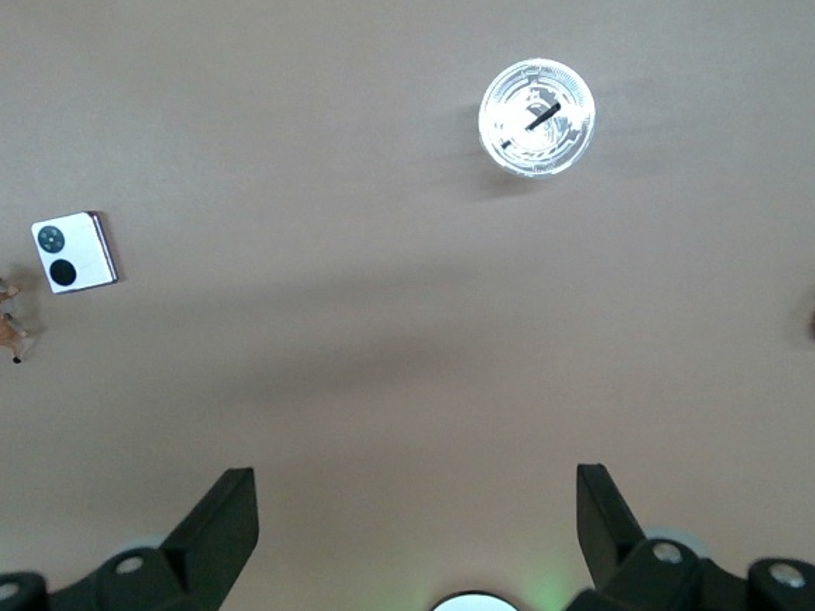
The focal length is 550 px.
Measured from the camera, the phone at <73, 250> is 62.2 cm away.
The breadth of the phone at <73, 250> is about 7.9 cm.
